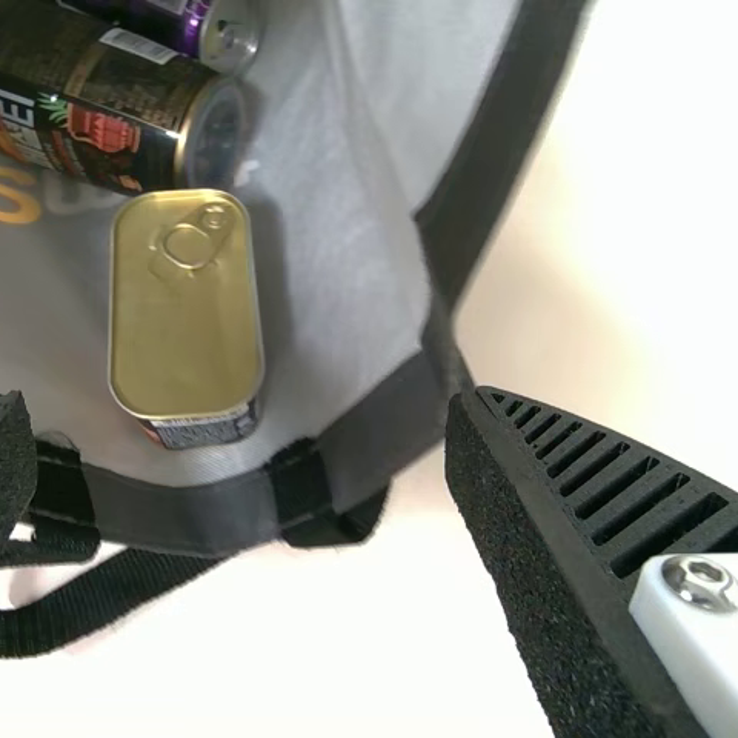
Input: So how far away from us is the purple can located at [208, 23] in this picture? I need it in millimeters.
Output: 280 mm.
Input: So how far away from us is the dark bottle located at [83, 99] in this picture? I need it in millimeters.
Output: 256 mm.
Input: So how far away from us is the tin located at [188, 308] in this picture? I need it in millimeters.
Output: 233 mm.
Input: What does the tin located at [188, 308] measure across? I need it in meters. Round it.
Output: 0.06 m.
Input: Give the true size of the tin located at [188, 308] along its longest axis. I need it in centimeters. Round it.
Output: 11 cm.
